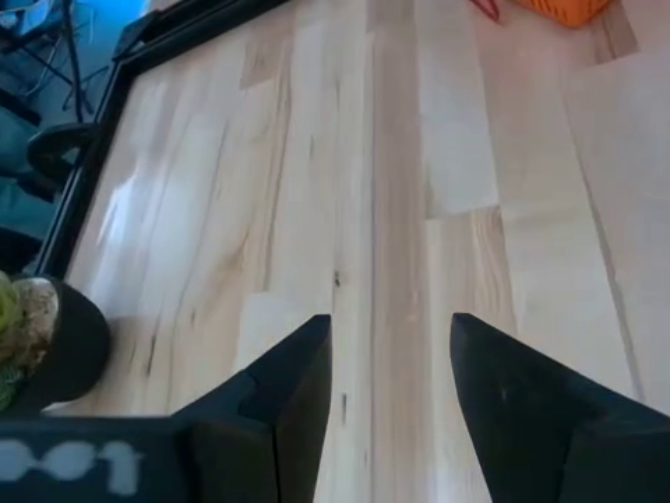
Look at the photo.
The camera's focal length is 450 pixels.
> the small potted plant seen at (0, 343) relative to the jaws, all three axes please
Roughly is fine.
Left by 234 millimeters / down by 93 millimeters / forward by 150 millimeters.
